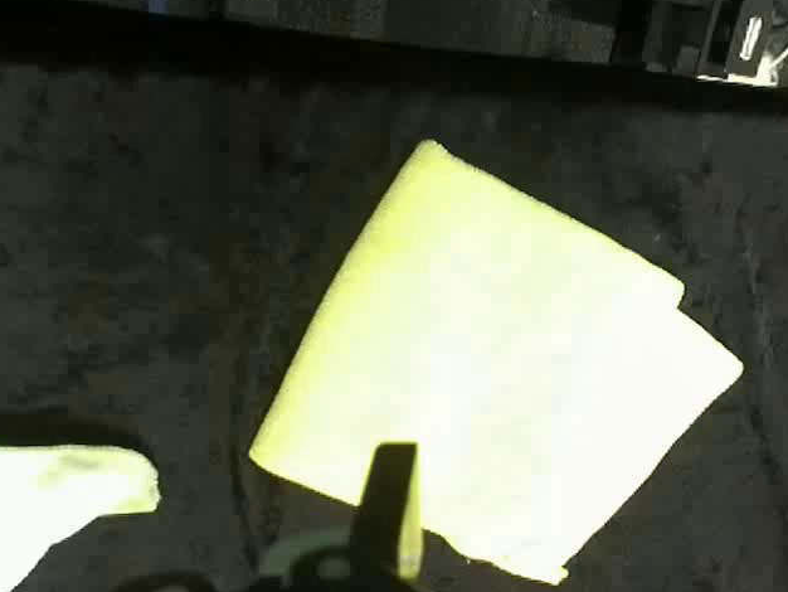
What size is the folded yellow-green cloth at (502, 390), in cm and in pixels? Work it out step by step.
Physical span ~ 16.7 cm
Opposite edges: (427, 530), (590, 228)
Span in pixels = sqrt((590 - 427)**2 + (530 - 228)**2) = 343 px
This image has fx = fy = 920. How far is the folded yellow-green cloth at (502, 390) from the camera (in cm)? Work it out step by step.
Depth = focal length * physical span / span in pixels = 920 * 16.7 / 343 = 44.8 cm
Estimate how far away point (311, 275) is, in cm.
40.5
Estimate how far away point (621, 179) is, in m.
0.431
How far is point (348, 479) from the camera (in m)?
0.419
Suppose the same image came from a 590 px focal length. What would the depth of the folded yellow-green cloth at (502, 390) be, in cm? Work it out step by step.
Depth = focal length * physical span / span in pixels = 590 * 16.7 / 343 = 28.7 cm
